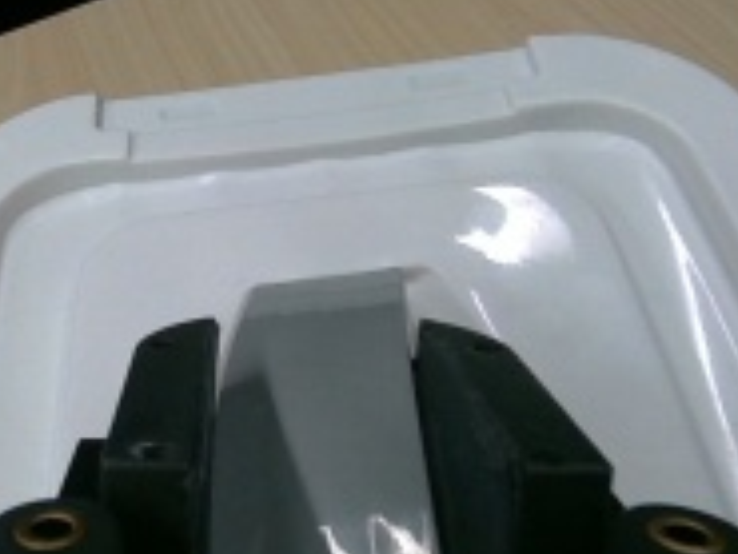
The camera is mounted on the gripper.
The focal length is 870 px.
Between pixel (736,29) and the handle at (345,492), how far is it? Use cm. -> ~37.2 centimeters
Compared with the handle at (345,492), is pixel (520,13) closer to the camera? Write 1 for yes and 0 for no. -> 0
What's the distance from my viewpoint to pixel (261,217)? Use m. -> ~0.177 meters
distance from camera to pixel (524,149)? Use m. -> ~0.185 meters
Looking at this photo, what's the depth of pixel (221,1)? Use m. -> ~0.433 meters
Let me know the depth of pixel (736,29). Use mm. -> ~399 millimeters
